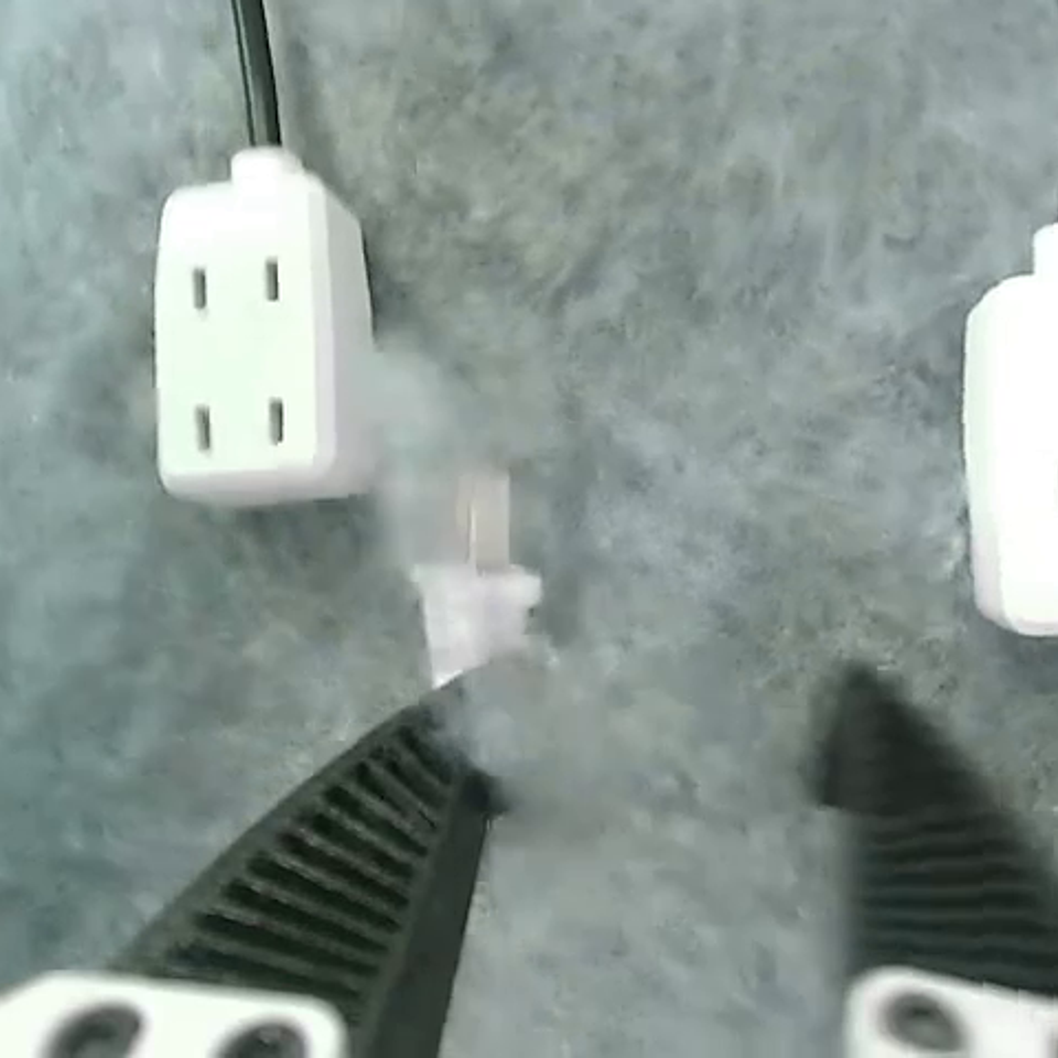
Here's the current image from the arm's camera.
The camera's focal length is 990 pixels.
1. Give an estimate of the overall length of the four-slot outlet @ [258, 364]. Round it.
6 centimeters.
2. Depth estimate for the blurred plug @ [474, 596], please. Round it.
16 centimeters.
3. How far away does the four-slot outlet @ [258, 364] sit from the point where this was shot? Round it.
15 centimeters.
